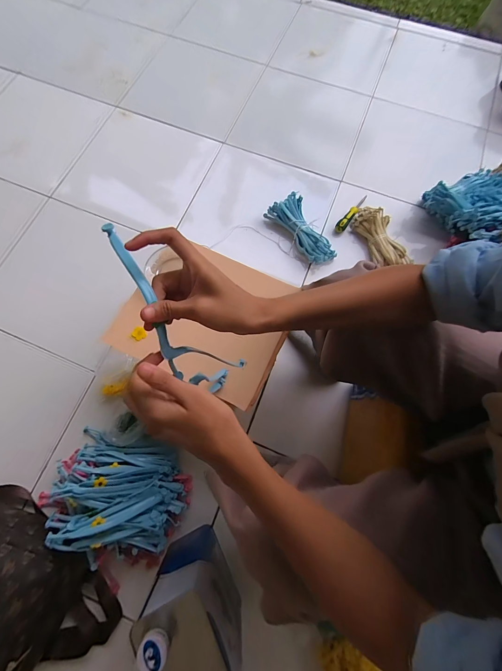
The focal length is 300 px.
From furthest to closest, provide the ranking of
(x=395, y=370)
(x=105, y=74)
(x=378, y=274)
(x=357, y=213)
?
1. (x=105, y=74)
2. (x=357, y=213)
3. (x=395, y=370)
4. (x=378, y=274)

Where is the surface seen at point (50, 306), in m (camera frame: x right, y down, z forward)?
(-0.730, -0.112, 1.051)

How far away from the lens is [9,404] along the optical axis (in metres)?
0.86

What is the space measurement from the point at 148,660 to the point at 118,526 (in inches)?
8.21

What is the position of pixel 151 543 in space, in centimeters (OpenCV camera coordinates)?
(-19.4, 39.4, 61.3)

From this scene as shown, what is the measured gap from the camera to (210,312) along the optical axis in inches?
10.44

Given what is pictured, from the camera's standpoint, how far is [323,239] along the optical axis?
2.584 ft

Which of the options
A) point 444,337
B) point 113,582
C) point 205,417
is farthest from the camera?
point 113,582

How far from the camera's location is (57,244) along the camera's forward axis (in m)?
1.00

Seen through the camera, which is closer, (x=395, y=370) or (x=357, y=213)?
(x=395, y=370)

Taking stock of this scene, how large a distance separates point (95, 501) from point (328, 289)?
1.908ft

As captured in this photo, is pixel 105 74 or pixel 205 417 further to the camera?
pixel 105 74

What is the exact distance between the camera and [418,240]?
898 mm

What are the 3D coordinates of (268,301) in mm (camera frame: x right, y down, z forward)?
(16, -35, 287)

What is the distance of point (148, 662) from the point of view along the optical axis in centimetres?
41.4

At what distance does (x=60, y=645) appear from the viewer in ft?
1.99

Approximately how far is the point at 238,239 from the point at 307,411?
499mm

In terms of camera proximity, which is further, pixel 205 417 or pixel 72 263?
pixel 72 263

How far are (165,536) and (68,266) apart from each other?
92.2cm

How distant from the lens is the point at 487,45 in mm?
1014

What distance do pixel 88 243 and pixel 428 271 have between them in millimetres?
1113

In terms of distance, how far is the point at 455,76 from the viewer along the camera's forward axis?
103.6 centimetres

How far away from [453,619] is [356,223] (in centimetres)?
77.8
